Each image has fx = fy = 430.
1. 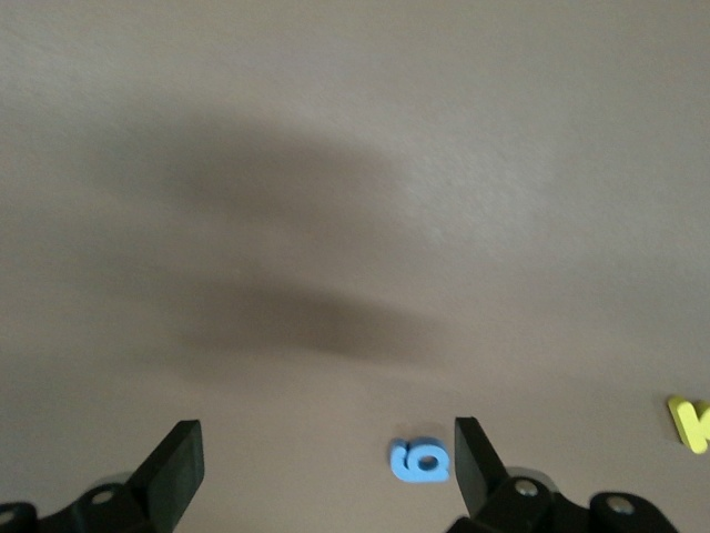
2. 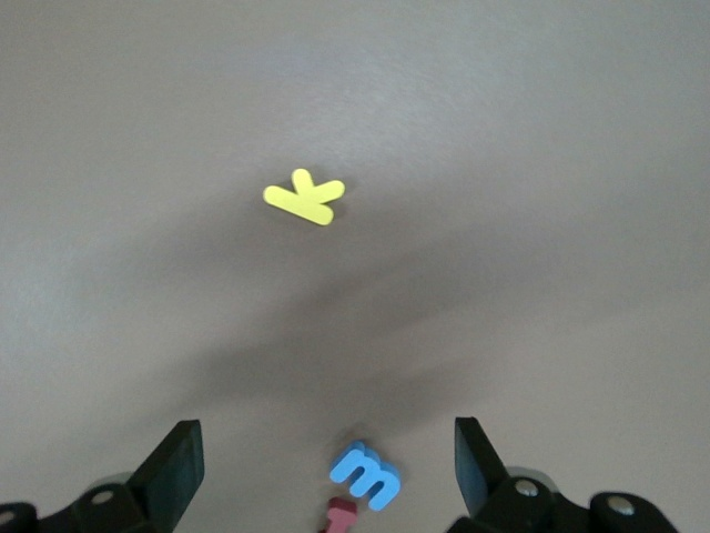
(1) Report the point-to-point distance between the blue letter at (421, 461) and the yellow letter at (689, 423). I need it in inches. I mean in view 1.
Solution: 5.8
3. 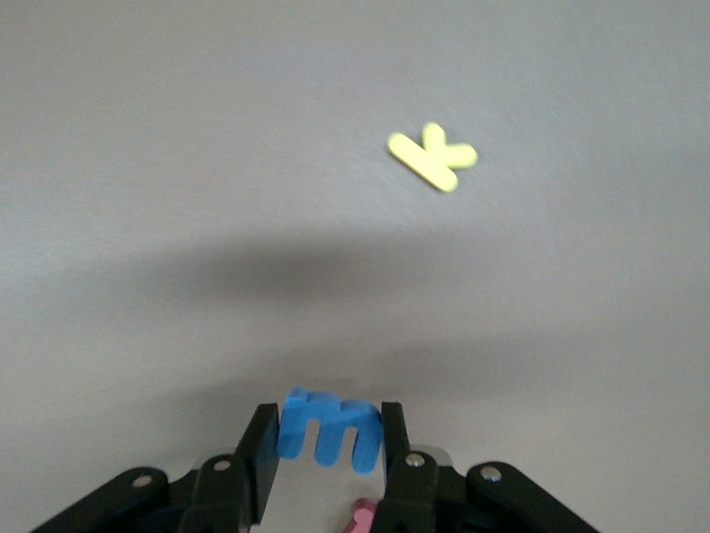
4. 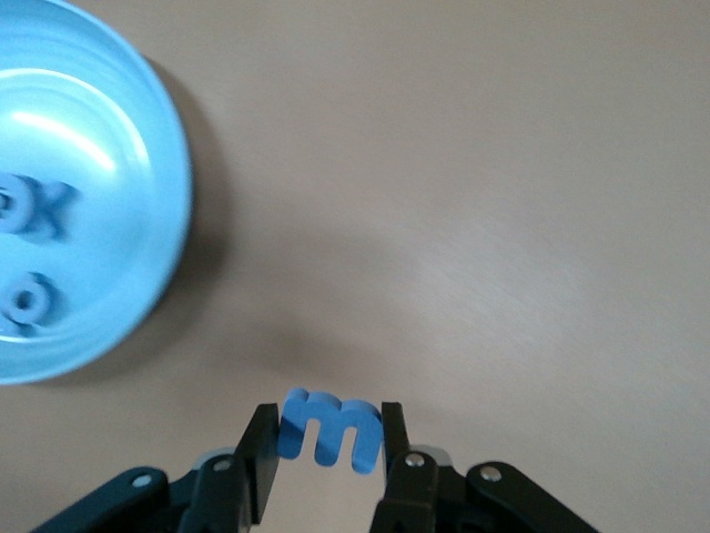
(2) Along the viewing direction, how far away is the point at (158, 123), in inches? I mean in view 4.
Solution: 8.7
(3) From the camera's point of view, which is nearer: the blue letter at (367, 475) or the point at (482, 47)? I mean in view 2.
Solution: point at (482, 47)
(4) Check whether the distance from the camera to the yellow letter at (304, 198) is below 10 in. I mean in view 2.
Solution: yes
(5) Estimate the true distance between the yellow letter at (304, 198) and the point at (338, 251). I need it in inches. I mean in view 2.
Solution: 1.2
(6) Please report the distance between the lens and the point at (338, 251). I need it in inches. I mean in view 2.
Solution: 8.2
